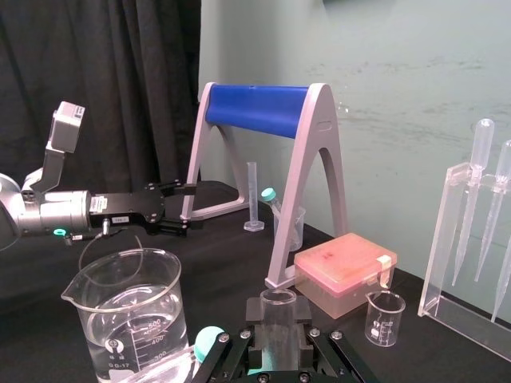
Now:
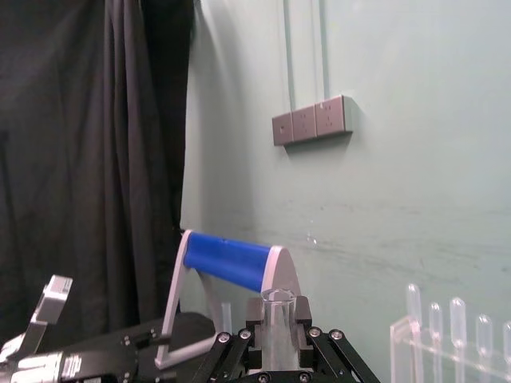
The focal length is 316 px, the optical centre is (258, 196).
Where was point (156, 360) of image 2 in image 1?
[182, 215]
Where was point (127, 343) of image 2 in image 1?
[151, 188]
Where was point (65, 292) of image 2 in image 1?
[78, 118]
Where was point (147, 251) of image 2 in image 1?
[165, 118]
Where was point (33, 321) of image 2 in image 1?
[48, 148]
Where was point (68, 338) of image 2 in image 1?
hidden
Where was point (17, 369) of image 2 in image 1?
[45, 200]
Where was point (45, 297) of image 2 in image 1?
[56, 120]
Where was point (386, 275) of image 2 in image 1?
[424, 144]
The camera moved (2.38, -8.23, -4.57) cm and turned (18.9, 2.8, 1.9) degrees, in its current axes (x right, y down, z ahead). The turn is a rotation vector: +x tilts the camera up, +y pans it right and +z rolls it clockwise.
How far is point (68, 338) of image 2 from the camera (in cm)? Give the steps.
Match in image 1: hidden, so can't triangulate
Estimated depth ≈ 114.9 cm
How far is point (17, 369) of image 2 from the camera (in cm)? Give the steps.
Match in image 1: (45, 200)
Lens distortion: small
Without the rotation = (45, 200) rotated by (-18.9, -2.8, -1.9) degrees = (8, 319)
Shift in y = 319 − 369 = -50 px
Pixels from centre = 319 − 196 = 123 px
Depth = (focal length × move down − pixels from centre × move ahead) / shift = (316 × (-8.23) − 123 × (-4.57)) / (-50) = (-2600.68 − (-562.11)) / (-50) = -2038.57 / (-50) = 40.8 cm
